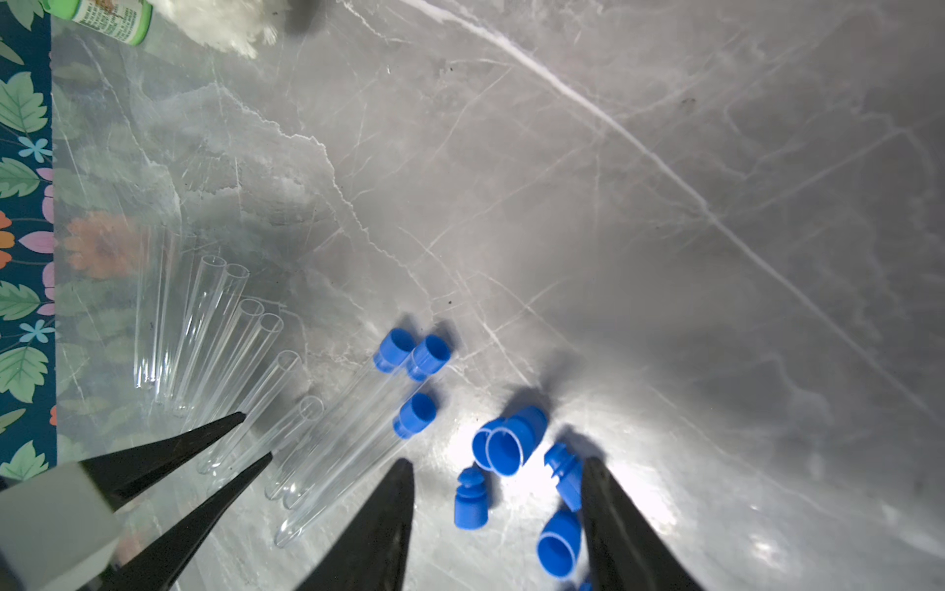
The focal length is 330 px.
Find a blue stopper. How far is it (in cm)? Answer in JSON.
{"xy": [526, 425], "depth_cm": 12.4}
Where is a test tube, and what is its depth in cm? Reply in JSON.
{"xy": [418, 411], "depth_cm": 16.1}
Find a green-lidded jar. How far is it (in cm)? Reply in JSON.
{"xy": [123, 21], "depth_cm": 30.2}
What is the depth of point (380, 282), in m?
0.187
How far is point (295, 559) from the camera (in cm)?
22.6
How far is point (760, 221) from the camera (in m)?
0.110
